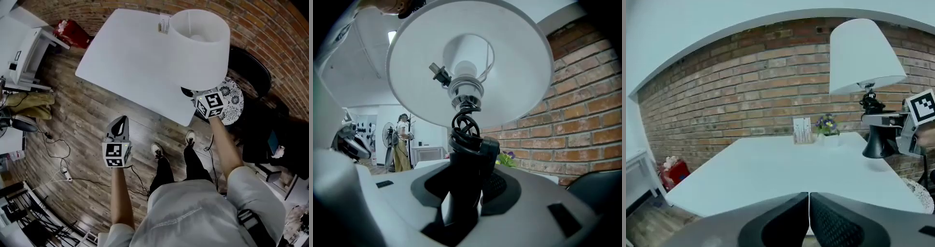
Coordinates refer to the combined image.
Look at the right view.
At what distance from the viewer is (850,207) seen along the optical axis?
59 millimetres

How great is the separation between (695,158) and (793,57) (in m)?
1.208

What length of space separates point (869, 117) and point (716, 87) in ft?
3.033

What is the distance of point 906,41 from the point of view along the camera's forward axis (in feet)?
1.494

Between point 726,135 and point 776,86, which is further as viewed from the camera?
point 726,135

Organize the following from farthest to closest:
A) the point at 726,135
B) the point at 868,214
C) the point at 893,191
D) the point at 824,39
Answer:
the point at 726,135, the point at 824,39, the point at 893,191, the point at 868,214

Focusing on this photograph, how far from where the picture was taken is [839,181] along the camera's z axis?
0.319 metres

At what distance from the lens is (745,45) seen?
0.731 metres

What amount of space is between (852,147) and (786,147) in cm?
32.4

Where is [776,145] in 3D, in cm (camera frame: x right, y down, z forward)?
(-2.6, 12.0, 67.1)

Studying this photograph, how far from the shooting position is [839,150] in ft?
1.630

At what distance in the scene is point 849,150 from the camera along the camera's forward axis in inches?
18.76

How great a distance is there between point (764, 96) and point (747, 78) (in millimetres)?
159

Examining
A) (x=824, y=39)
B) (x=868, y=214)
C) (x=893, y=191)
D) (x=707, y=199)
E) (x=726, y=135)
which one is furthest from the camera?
(x=726, y=135)

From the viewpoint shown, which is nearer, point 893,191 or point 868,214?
point 868,214

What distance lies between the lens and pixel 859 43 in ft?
0.708

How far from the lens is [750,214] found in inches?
2.42

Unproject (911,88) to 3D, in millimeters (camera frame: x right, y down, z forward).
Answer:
(813, -251, 513)

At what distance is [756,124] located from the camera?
0.836 metres

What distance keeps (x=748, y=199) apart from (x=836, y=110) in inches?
24.99

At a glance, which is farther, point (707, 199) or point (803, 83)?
point (803, 83)

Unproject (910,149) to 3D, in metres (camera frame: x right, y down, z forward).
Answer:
(0.307, 0.059, 0.193)

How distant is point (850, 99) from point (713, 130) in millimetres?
992
